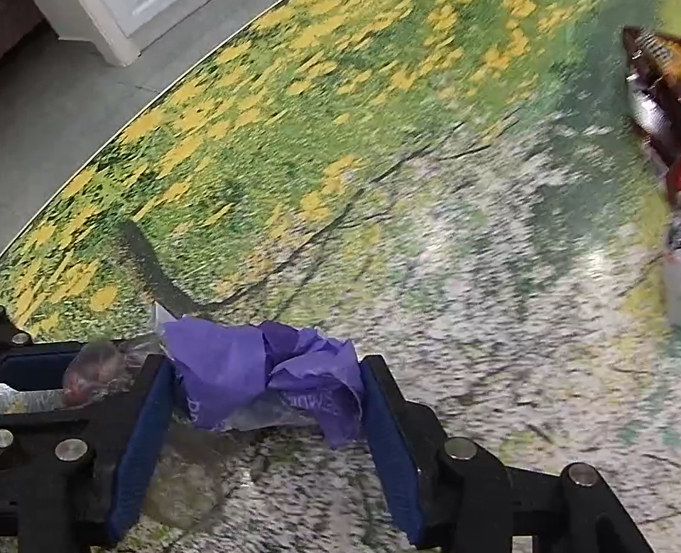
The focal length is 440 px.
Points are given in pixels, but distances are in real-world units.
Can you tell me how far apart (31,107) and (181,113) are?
187.9cm

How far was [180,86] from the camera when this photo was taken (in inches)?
10.35

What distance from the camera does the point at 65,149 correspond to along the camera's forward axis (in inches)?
46.40

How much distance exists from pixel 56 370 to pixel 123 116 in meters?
1.31

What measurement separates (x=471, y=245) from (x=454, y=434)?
6.6cm

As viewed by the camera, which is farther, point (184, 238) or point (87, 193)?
point (87, 193)

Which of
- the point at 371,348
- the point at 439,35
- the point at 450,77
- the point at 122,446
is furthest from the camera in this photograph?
the point at 439,35

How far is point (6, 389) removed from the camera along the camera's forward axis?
16.6cm

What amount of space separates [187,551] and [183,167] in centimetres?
18.2

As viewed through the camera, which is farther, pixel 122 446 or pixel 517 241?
pixel 517 241

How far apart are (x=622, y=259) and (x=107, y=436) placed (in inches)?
6.44

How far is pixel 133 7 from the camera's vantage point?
4.092ft

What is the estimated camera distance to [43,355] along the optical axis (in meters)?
0.13

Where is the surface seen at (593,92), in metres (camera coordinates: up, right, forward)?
(0.085, 0.128, 0.174)

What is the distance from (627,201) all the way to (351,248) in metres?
0.11

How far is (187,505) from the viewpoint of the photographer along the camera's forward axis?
124 millimetres

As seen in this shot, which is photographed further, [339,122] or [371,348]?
[339,122]

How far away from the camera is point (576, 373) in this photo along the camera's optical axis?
120mm

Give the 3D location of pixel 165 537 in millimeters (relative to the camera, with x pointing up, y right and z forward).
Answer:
(-88, -54, 118)

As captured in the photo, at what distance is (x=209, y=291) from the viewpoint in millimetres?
168

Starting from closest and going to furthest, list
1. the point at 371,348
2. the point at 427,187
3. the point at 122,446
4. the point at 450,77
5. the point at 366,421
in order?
1. the point at 122,446
2. the point at 366,421
3. the point at 371,348
4. the point at 427,187
5. the point at 450,77

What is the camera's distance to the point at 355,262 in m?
0.16

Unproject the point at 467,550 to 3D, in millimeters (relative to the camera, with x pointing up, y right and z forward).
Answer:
(-43, 22, 57)
